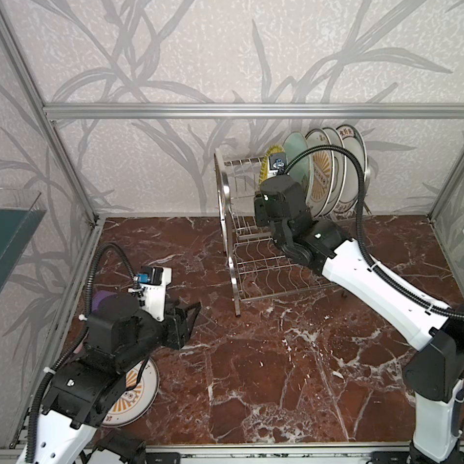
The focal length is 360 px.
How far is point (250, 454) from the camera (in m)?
0.784
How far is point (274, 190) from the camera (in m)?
0.577
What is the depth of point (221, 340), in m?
0.953
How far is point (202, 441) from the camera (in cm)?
79.5
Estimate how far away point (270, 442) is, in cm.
79.5
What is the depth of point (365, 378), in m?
0.884
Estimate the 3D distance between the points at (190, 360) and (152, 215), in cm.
55.1
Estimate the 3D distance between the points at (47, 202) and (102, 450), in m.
0.701
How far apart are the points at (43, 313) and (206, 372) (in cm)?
50.0
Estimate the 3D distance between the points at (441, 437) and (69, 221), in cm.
112.4
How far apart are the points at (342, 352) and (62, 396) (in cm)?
67.8
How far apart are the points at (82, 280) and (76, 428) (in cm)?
72.1
